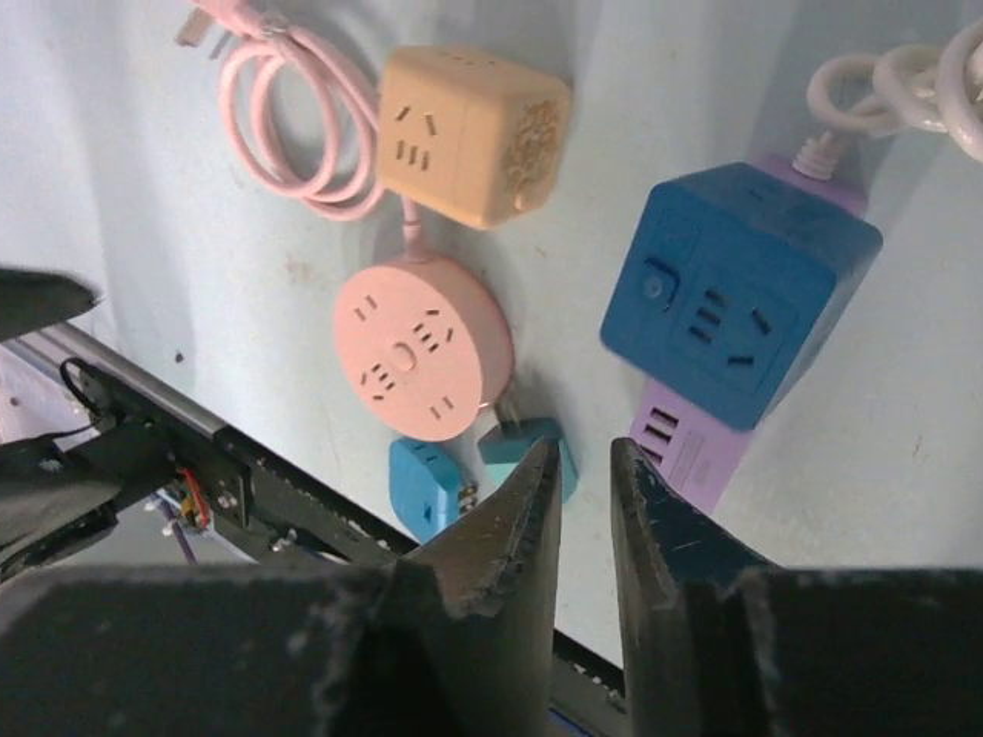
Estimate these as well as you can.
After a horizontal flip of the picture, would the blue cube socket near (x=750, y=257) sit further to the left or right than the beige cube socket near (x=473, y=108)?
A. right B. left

B

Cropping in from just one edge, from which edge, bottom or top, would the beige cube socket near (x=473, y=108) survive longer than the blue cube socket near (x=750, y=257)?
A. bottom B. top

A

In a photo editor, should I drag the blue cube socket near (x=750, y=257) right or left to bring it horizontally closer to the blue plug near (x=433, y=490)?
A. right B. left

B

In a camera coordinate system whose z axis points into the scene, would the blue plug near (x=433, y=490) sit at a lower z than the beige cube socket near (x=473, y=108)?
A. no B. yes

A

